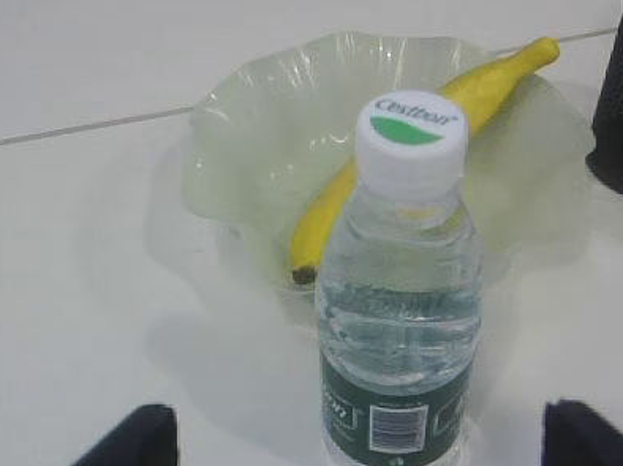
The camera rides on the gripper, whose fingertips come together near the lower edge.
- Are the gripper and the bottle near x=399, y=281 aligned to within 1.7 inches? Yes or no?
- yes
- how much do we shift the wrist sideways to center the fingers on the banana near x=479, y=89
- 2.8 inches to the right
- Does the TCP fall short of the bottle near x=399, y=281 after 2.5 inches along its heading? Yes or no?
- yes
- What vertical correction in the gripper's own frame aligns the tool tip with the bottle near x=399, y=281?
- 0.9 inches down
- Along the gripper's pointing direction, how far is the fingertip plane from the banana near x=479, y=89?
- 13.4 inches
